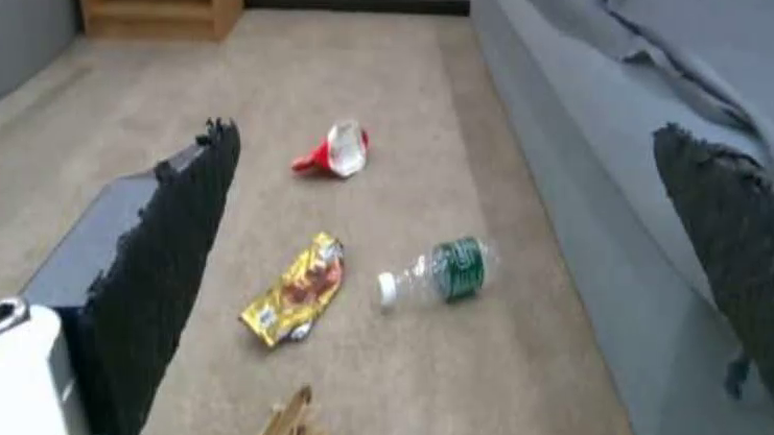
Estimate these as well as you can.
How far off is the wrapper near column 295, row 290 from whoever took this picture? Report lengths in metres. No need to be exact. About 0.72 metres
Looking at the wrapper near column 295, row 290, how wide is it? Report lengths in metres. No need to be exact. About 0.07 metres
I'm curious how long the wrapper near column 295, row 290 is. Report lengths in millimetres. About 168 millimetres
